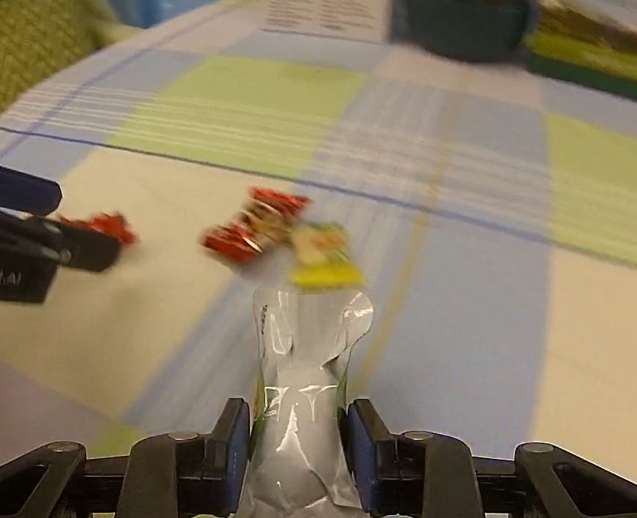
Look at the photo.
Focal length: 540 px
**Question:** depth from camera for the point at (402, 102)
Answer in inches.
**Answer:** 15.5

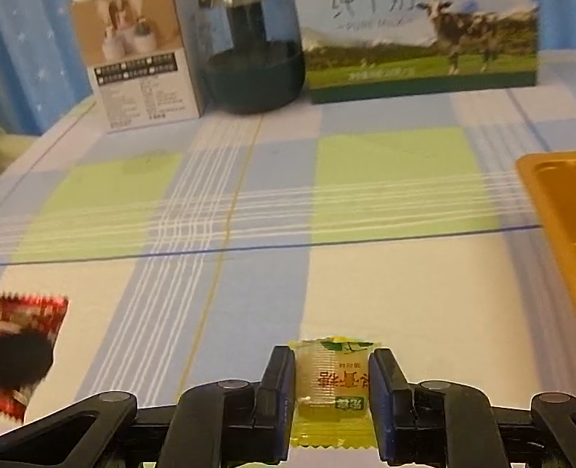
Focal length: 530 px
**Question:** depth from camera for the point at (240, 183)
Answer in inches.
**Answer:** 20.0

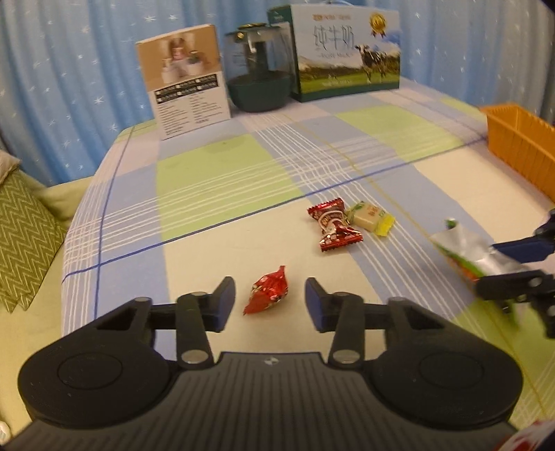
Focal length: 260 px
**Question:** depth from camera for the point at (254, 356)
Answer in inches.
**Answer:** 2.4

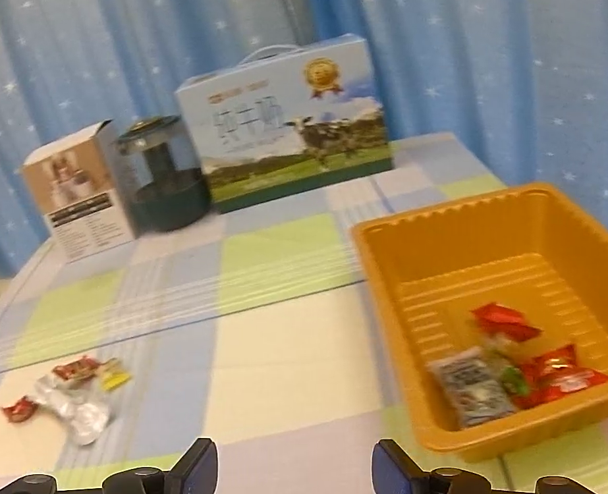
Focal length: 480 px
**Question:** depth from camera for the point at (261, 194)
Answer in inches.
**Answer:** 28.6

